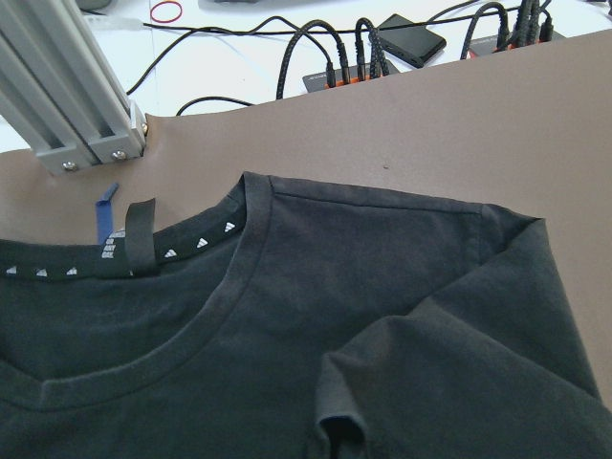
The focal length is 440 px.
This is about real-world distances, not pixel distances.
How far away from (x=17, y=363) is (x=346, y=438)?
18.1 cm

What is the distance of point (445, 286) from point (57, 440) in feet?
0.711

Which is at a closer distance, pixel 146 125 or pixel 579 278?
pixel 579 278

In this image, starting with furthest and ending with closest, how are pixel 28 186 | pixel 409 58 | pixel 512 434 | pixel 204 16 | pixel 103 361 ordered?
pixel 204 16 > pixel 409 58 > pixel 28 186 > pixel 103 361 > pixel 512 434

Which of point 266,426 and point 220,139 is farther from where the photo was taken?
point 220,139

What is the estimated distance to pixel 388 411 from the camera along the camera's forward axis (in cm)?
21.2

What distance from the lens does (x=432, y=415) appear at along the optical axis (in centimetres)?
20.9

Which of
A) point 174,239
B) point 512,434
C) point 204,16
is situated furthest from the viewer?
point 204,16

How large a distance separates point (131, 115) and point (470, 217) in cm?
22.5

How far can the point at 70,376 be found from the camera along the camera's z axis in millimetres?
235

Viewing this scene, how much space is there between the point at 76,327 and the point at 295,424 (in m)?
0.133

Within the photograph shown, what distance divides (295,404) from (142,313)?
10.0 centimetres

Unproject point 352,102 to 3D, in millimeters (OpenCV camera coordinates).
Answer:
(33, -91, 320)

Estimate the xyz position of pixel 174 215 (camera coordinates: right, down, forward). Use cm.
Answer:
(-8.5, -0.8, 28.5)

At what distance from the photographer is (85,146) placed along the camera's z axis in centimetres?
28.5

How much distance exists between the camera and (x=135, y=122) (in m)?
0.287

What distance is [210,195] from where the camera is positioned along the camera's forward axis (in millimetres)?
290

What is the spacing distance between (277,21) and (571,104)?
13.91 inches

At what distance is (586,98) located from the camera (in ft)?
1.014

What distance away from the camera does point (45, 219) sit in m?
0.288

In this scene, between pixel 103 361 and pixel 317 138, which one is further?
pixel 317 138

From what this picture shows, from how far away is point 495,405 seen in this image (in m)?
0.207

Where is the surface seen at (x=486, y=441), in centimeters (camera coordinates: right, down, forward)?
(8.2, 9.8, 20.3)
